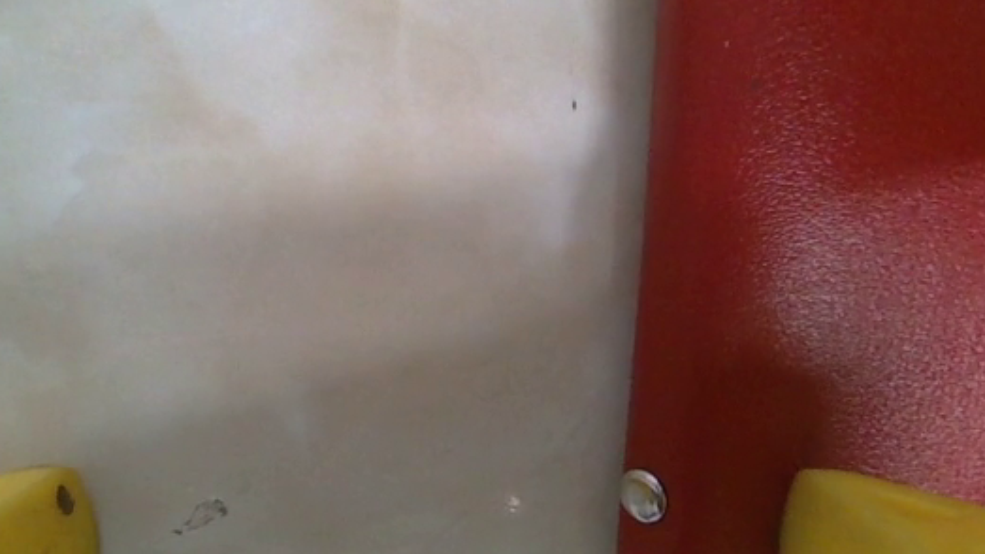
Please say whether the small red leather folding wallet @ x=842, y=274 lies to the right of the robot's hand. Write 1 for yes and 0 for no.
1
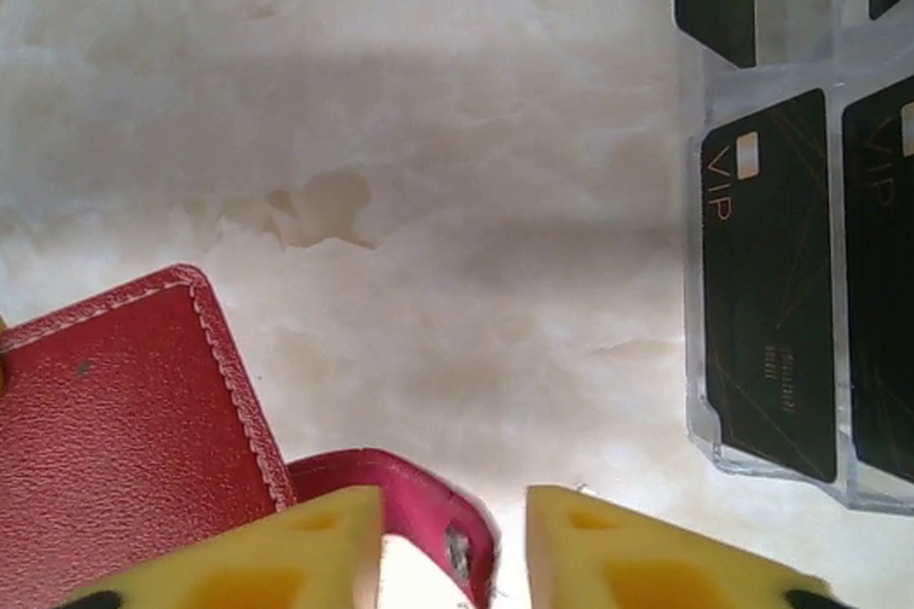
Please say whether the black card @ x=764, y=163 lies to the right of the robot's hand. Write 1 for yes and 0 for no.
1
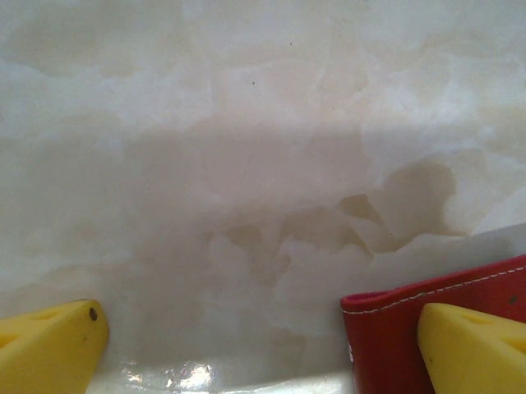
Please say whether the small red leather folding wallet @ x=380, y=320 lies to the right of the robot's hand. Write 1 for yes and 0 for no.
1
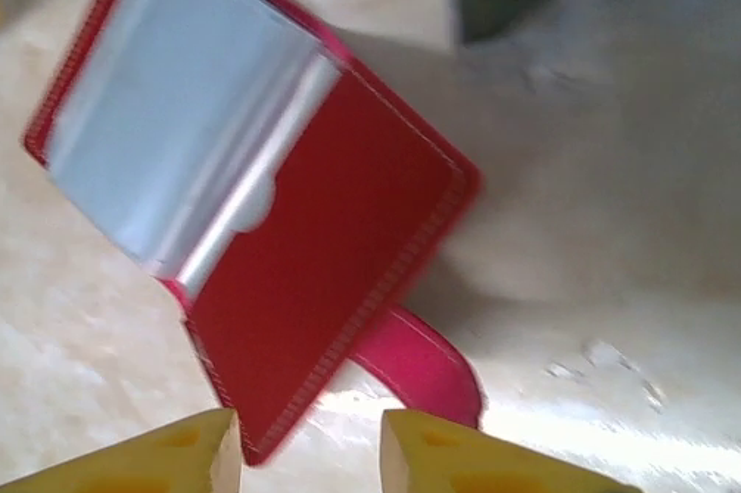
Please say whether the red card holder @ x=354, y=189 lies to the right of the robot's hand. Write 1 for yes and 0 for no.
1
